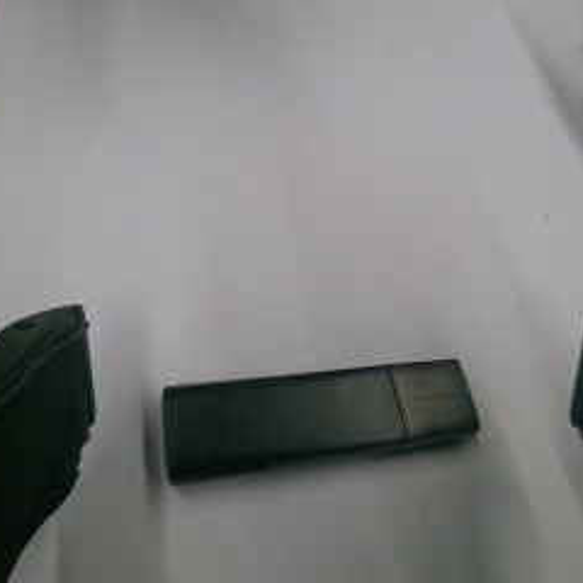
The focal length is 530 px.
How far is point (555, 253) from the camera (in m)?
0.137
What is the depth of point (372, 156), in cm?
14.7
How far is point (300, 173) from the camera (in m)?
0.142
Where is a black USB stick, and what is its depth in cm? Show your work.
Pixel: (246, 426)
Endpoints: (166, 436), (466, 391)
Apparent size = √((466 - 166)² + (436 - 391)²) = 303 px
Actual size ≈ 6.1 cm
Depth = focal length × actual size / apparent size = 530 × 6.1 / 303 = 10.7 cm
